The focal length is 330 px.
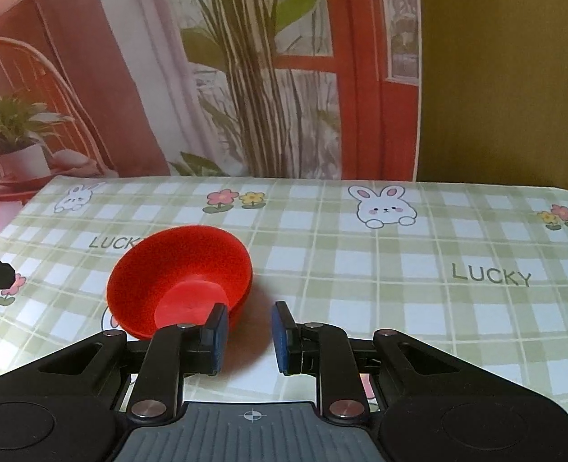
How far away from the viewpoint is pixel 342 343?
86 millimetres

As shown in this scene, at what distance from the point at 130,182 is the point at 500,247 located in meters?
0.530

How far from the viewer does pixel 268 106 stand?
0.439m

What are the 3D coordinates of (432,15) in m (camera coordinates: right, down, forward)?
(0.185, -0.253, 0.312)

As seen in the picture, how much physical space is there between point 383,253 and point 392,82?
217mm

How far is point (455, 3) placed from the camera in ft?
0.974

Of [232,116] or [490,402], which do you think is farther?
[232,116]

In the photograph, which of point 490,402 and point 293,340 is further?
point 293,340

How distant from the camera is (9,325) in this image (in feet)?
0.924

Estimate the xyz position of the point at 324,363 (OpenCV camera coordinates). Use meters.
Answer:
(0.010, 0.031, 0.075)

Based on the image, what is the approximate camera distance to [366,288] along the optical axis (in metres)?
0.300

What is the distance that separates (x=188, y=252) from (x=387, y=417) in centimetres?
27.0

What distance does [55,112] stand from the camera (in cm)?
45.8

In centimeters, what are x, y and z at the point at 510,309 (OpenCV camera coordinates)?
(21.2, 7.2, 25.6)

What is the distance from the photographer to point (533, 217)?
0.350 m

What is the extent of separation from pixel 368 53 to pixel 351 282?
27.1cm

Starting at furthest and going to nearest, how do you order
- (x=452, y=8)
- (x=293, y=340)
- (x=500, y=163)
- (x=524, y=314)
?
(x=500, y=163), (x=452, y=8), (x=524, y=314), (x=293, y=340)

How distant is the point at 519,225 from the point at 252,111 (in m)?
0.384

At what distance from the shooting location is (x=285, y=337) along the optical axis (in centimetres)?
9.8

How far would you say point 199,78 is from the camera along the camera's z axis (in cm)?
41.8

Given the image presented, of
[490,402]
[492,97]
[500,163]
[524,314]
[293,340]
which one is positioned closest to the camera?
[490,402]

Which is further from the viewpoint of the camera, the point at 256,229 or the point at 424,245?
the point at 256,229

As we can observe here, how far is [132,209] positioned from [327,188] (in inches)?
10.56
